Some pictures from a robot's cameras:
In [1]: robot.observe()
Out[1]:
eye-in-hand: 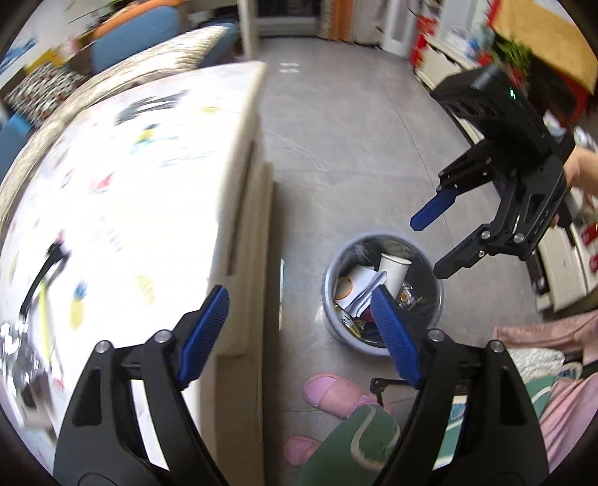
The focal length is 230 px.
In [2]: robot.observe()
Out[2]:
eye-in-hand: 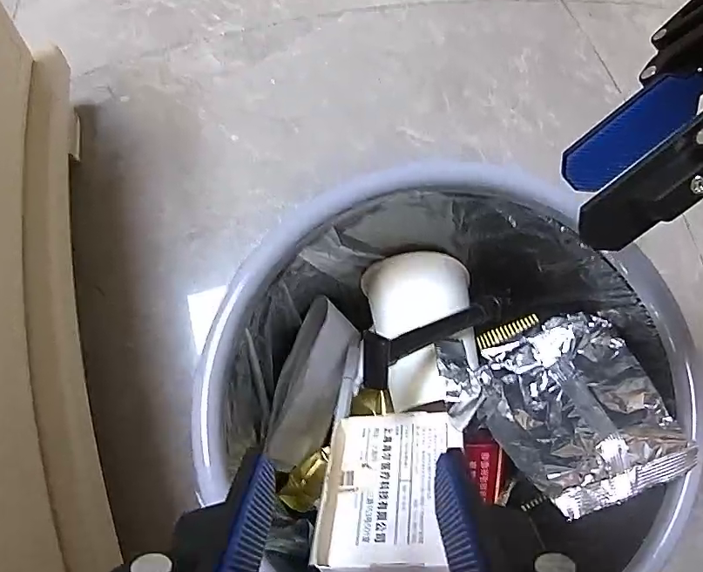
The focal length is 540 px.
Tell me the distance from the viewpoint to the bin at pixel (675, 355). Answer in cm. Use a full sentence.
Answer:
Seen from the camera, the bin at pixel (675, 355) lies at a depth of 23.1 centimetres.
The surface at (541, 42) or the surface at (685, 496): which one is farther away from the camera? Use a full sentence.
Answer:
In terms of distance to the camera, between the surface at (541, 42) and the surface at (685, 496) the larger belongs to the surface at (541, 42).
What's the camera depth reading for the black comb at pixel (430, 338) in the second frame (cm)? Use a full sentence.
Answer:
Seen from the camera, the black comb at pixel (430, 338) in the second frame lies at a depth of 29.7 centimetres.
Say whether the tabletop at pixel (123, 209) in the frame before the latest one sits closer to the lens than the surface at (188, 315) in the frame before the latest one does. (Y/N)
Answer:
N
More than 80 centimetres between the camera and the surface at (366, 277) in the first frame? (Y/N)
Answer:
N
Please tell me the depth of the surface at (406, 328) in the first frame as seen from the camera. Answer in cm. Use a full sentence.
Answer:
From where the picture was taken, the surface at (406, 328) in the first frame is about 7.9 centimetres away.
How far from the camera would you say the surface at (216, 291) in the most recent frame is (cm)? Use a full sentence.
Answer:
Along the camera's viewing axis, the surface at (216, 291) in the most recent frame is 48.3 centimetres out.
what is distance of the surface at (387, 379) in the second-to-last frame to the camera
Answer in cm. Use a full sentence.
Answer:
The z-distance from the camera to the surface at (387, 379) in the second-to-last frame is 49.9 centimetres.
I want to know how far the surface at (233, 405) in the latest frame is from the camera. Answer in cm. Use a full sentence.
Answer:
The range from the camera to the surface at (233, 405) in the latest frame is 24.2 centimetres.
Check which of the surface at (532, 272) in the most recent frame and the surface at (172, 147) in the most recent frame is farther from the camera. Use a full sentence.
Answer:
Depth comparison of the surface at (532, 272) in the most recent frame and the surface at (172, 147) in the most recent frame: the farther is the surface at (172, 147) in the most recent frame.
